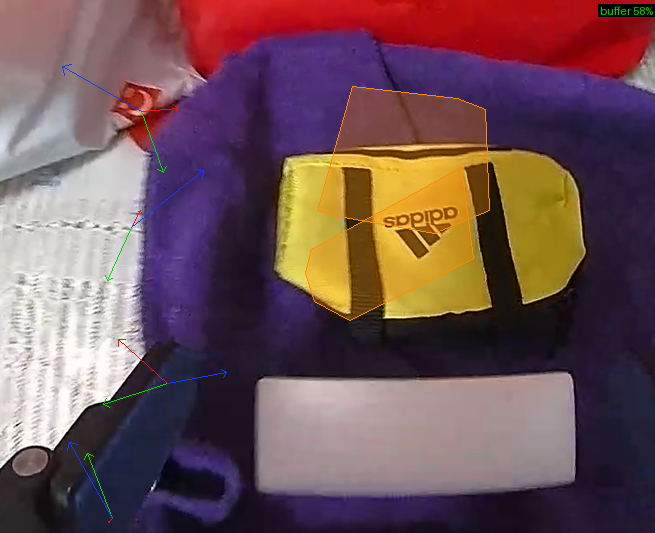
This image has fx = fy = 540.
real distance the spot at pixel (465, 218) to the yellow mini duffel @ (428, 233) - 1.5 cm.
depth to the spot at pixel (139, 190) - 22.2 cm.
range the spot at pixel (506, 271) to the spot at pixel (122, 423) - 13.5 cm.
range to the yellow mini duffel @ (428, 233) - 18.7 cm.
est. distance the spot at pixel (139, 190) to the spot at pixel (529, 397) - 17.4 cm.
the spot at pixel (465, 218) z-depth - 18.6 cm.
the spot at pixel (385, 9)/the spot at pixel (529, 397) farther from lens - The spot at pixel (385, 9).
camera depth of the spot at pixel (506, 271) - 17.8 cm.
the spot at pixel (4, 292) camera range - 20.0 cm.
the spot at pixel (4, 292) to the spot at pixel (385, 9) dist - 20.0 cm.
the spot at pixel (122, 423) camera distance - 8.6 cm.
